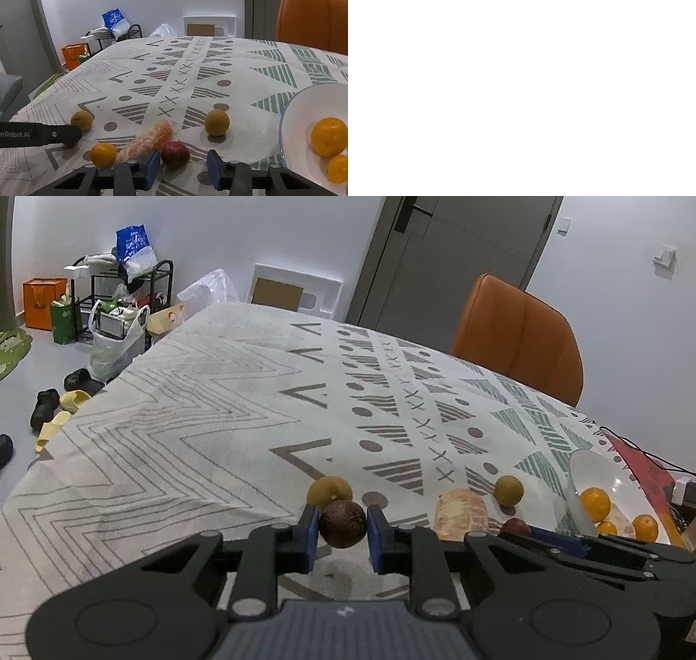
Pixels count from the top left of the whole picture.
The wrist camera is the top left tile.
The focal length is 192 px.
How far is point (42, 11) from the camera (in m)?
1.784
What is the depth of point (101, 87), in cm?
29.3
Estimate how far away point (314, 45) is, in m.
0.529
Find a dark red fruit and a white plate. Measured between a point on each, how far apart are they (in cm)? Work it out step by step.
Dark red fruit: pixel (175, 154), depth ≈ 15.9 cm
White plate: pixel (332, 103), depth ≈ 16.7 cm
Gap across the image ≈ 17.9 cm
Depth gap = 16.7 - 15.9 = 0.8 cm
Total distance = √(gap across the image² + depth gap²) = √(17.9² + 0.8²) = 17.9 cm
